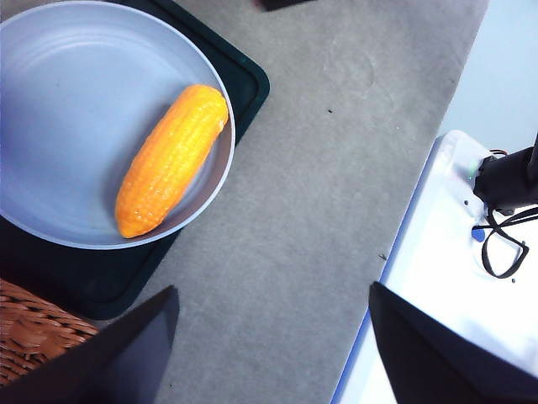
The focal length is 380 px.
How far laterally do the gripper fingers have to travel to be aligned with the basket seen at (x=34, y=329) (inches)? Round it. Number only. Count right as positive. Answer: -6
How much distance separates the camera from the plate seen at (x=68, y=110) (inches)? Round it. Number only. Answer: 12
From the fingertips, how far forward (along the gripper axis) is the corn seen at (x=172, y=159) (inches)? Round it. Number only. Answer: 7
Need the left-right offset of the plate seen at (x=68, y=110) wrt the fingertips. Measure in inches. Round it. Number only. Positive means right. Answer: -7
Lateral shift needed to align the end effector with the corn seen at (x=172, y=159) (inches)? Round it. Number only. Use signs: + is right. Answer: -3
Distance from the jaw tips to the basket seen at (x=34, y=329) along the approach axis (inches)? Round it. Number only. Answer: 4
